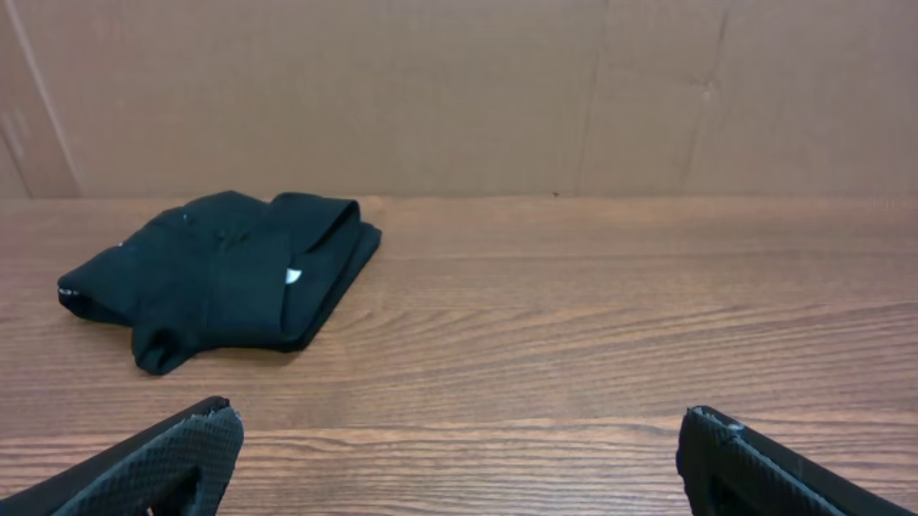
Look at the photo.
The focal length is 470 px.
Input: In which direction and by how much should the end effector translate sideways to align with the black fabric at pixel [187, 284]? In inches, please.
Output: left by 8.3
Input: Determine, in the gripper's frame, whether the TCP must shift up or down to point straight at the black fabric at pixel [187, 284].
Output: down
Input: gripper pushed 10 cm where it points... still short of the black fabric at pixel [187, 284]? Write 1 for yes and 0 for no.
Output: 1
